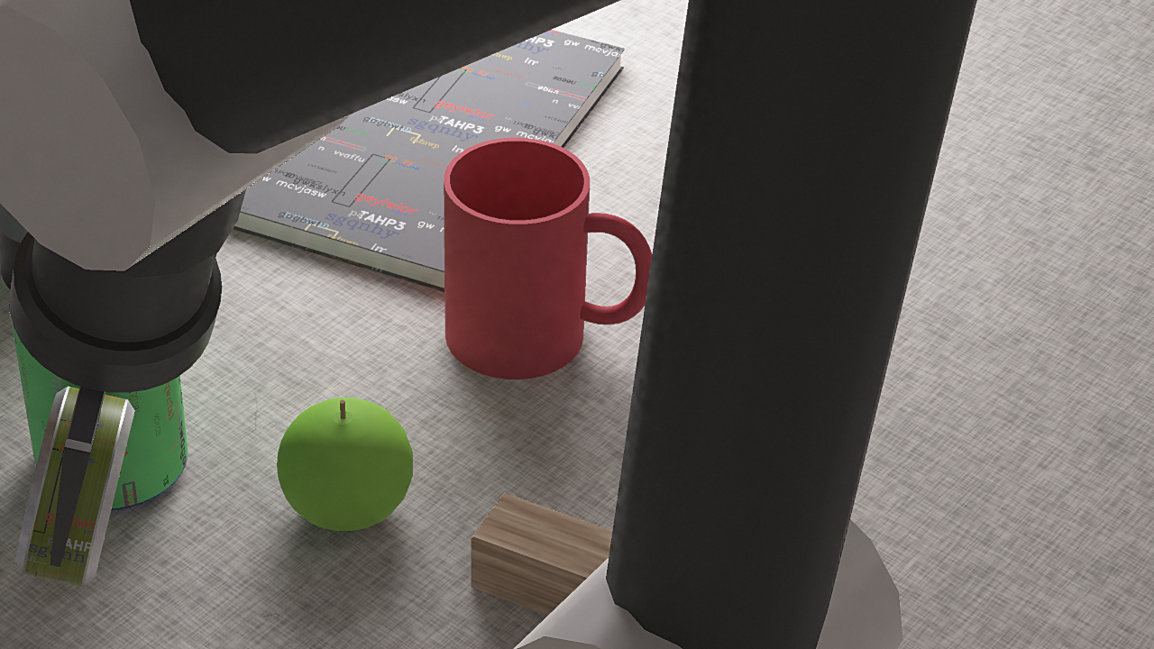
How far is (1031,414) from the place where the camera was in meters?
1.177

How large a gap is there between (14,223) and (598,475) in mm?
334

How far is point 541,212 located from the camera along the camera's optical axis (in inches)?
47.30

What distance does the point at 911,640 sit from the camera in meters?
1.054

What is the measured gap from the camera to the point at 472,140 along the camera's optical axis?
1325mm

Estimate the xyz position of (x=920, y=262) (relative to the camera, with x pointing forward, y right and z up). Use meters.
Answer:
(1.272, 0.191, 0.034)

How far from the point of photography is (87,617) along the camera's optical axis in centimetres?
104.9

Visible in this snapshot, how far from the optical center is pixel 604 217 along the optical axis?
45.21 inches

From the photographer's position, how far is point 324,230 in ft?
4.116

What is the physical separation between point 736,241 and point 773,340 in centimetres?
3.5

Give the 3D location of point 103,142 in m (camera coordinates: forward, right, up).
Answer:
(0.731, -0.152, 0.058)

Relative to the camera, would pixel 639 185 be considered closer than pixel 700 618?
No

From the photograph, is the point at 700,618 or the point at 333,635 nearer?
the point at 700,618

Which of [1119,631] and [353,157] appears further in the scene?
[353,157]

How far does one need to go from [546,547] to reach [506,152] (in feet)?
0.769

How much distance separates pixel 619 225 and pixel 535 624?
214mm

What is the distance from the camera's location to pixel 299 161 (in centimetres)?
130.3
